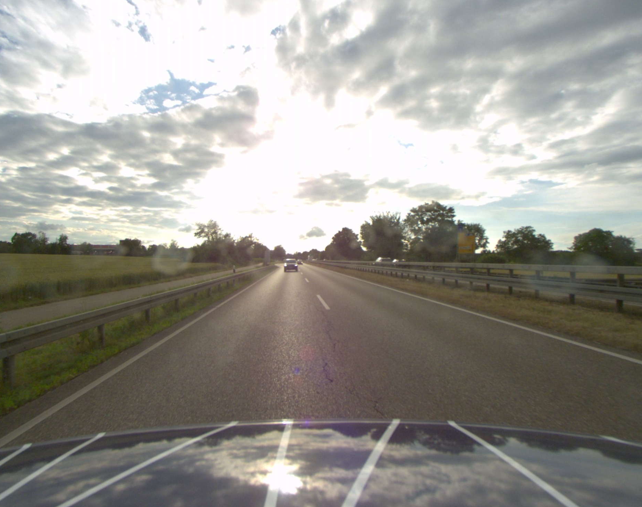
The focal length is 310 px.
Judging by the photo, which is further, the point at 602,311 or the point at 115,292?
the point at 115,292

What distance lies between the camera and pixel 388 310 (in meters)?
9.83

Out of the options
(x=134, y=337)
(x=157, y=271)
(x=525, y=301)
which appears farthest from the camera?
(x=157, y=271)

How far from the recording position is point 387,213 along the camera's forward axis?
68.8 metres

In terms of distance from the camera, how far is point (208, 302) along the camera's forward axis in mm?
11699

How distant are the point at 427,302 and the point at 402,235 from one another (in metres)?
56.5

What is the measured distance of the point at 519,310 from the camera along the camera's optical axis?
905 centimetres

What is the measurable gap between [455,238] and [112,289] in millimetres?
39552

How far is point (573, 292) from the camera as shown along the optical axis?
31.5 feet

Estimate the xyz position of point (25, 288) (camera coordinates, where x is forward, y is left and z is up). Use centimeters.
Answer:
(1377, 1428, -169)

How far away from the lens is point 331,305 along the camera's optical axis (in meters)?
10.9

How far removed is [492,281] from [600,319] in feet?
16.8

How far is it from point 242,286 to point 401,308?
1159 cm

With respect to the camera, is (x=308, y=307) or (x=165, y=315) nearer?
(x=165, y=315)

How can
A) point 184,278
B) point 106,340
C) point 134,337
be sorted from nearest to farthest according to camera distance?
1. point 106,340
2. point 134,337
3. point 184,278

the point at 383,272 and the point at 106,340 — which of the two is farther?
the point at 383,272

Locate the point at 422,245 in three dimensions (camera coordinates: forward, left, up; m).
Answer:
(50.95, -15.52, 1.20)

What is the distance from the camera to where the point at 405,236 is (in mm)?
70818

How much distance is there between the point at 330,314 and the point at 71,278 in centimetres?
1755

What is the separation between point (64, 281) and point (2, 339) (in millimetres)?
9968

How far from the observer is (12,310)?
11647 millimetres

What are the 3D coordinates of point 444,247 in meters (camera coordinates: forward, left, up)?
(43.73, -16.09, 0.77)

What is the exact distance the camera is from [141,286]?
22205 millimetres
